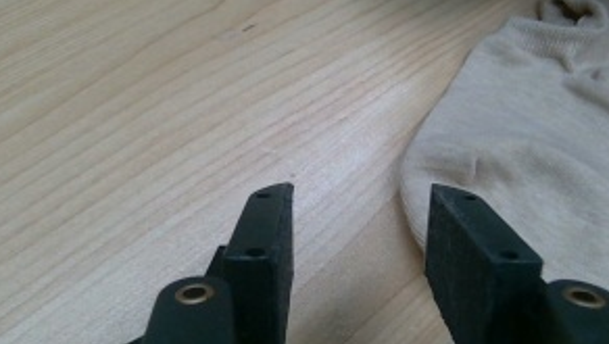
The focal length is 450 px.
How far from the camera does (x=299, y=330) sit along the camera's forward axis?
0.126 meters

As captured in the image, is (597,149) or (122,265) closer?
(122,265)

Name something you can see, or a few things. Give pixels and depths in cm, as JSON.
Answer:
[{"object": "sock", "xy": [582, 103], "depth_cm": 17.2}]

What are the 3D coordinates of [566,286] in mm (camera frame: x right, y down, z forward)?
(41, 18, 69)

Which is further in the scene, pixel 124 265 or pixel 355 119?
pixel 355 119

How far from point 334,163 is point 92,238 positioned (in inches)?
3.19

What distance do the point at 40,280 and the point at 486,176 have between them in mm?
145

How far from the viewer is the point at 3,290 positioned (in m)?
0.131

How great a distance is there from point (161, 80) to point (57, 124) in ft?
0.131

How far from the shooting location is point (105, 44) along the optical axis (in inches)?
7.32

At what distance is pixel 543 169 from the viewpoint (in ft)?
0.509

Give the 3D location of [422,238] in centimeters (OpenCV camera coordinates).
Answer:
(3.7, 2.1, 13.9)

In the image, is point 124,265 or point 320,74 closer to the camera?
point 124,265

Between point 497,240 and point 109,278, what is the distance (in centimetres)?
10.9

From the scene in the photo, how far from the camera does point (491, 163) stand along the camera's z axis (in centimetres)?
15.5

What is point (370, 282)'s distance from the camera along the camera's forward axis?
0.438 feet

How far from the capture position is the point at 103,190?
15.0 centimetres

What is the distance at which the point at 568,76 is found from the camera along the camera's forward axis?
0.585 feet
